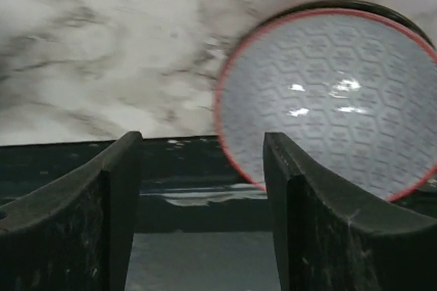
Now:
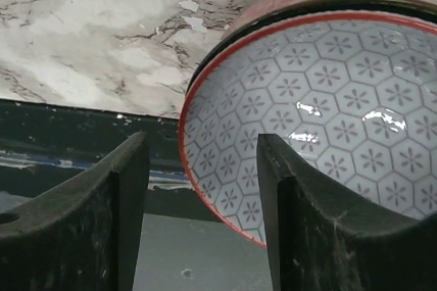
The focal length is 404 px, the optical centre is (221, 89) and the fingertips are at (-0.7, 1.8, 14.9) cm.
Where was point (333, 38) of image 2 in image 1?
[311, 41]
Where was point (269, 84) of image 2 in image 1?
[276, 84]
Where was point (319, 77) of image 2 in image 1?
[310, 73]
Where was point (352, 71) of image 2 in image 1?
[332, 64]
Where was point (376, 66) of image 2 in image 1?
[347, 56]
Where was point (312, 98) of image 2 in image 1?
[310, 90]
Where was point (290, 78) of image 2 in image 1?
[290, 77]
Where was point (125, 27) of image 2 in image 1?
[168, 65]
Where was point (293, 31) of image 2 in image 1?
[279, 37]
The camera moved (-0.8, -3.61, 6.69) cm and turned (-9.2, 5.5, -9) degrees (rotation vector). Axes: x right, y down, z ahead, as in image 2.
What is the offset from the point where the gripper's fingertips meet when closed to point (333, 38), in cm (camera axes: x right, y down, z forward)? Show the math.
In image 1: (311, 41)
Lens distortion: small
Corrected for the turn = (311, 41) rotated by (9.2, -5.5, 9) degrees = (285, -13)
Disparity in y = -13 - 38 = -51 px
Pixels from centre = -13 - 89 = -102 px
Depth = (focal length × move down - pixels from centre × move ahead) / disparity = (404 × (-3.61) - (-102) × 6.69) / (-51) = (-1458.44 - (-682.38)) / (-51) = -776.06 / (-51) = 15.2 cm
Right of the camera = (x - centre x) × depth / focal length = (333 - 221) × 15.2 / 404 = 4.2 cm
Down from the camera = (y - centre y) × depth / focal length = (38 - 89) × 15.2 / 404 = -1.9 cm
From the fingertips = (right, down, depth) - fingertips = (4.2, -1.9, 15.2) - (-0.7, 1.8, 14.9) = (4.9, -3.7, 0.3) cm
Between the fingers? no
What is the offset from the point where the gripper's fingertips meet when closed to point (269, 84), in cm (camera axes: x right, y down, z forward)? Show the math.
In image 1: (276, 84)
Lens distortion: small
Corrected for the turn = (276, 84) rotated by (9.2, -5.5, 9) degrees = (243, 25)
Disparity in y = 25 - 84 = -59 px
Pixels from centre = 25 - 89 = -64 px
Depth = (focal length × move down - pixels from centre × move ahead) / disparity = (404 × (-3.61) - (-64) × 6.69) / (-59) = (-1458.44 - (-428.16)) / (-59) = -1030.28 / (-59) = 17.5 cm
Right of the camera = (x - centre x) × depth / focal length = (269 - 221) × 17.5 / 404 = 2.1 cm
Down from the camera = (y - centre y) × depth / focal length = (84 - 89) × 17.5 / 404 = -0.2 cm
From the fingertips = (right, down, depth) - fingertips = (2.1, -0.2, 17.5) - (-0.7, 1.8, 14.9) = (2.8, -2.0, 2.6) cm
Between the fingers? no
